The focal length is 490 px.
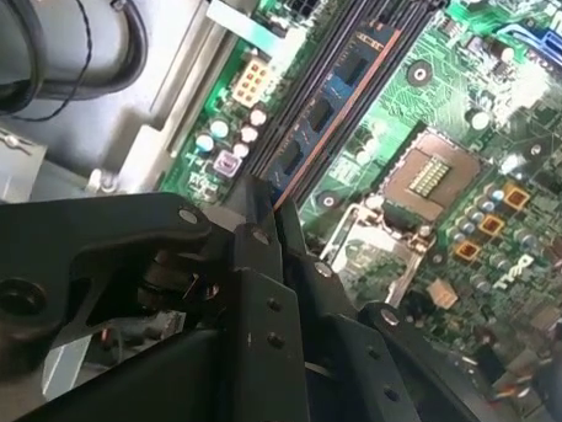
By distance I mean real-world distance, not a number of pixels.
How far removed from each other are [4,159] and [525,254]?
0.270 meters

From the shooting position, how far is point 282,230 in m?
0.143

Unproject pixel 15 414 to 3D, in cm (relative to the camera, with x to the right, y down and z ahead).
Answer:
(-3.5, 2.7, 6.1)

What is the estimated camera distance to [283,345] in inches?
3.22

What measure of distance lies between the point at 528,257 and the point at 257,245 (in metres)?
0.219

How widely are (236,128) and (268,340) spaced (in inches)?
6.31

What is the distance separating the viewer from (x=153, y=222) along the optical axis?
10.2cm

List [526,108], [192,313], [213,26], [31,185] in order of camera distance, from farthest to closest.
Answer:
[526,108] → [213,26] → [31,185] → [192,313]

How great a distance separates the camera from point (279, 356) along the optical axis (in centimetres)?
7.8

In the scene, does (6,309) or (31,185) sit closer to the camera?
(6,309)

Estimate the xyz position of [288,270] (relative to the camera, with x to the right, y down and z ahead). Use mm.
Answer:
(2, 16, 128)

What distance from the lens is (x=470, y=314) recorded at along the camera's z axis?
30.2 cm

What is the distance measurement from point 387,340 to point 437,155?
6.24 inches

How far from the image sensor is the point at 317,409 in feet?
0.262

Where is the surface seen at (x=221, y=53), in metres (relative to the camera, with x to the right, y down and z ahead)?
(-0.027, -0.073, 0.225)

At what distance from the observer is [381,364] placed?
88 millimetres

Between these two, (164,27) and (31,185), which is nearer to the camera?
(31,185)

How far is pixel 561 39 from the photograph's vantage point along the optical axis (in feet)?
0.708

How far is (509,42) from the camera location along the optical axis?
225mm

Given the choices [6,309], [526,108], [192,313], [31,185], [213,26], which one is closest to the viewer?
[6,309]

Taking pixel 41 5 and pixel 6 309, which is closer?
pixel 6 309

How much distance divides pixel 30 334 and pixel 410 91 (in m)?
0.207

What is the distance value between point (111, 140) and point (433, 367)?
19.8cm
